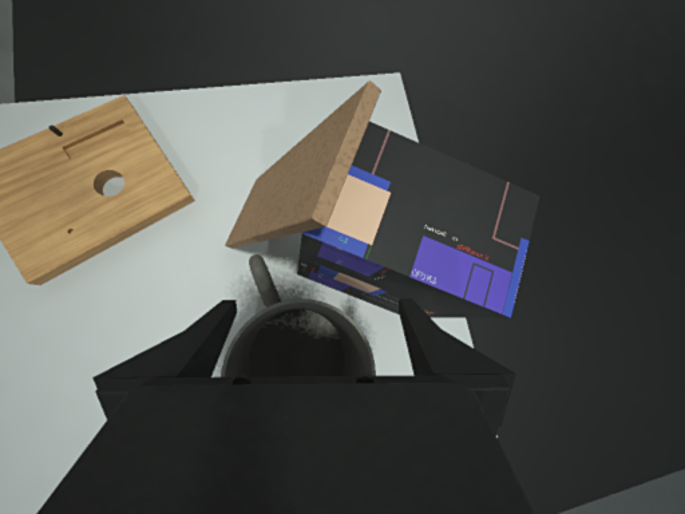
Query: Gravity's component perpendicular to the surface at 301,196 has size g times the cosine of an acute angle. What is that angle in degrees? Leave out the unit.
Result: 67
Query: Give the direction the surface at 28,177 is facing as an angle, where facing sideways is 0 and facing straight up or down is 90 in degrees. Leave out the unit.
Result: 90
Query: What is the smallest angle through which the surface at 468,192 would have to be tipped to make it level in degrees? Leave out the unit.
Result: 0
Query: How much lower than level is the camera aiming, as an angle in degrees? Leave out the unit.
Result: 76
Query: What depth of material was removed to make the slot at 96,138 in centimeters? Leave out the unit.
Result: 0.4
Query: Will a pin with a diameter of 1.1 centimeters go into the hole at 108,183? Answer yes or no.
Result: Yes
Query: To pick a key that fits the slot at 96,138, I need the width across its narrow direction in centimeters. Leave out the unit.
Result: 1.2
